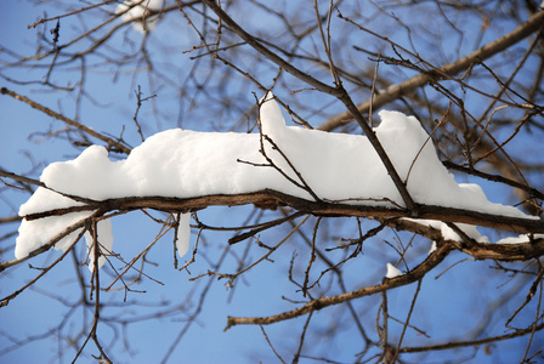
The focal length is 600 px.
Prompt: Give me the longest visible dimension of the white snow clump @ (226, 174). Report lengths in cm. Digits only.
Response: 72.0

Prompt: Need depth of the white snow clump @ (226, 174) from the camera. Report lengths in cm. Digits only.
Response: 85.8

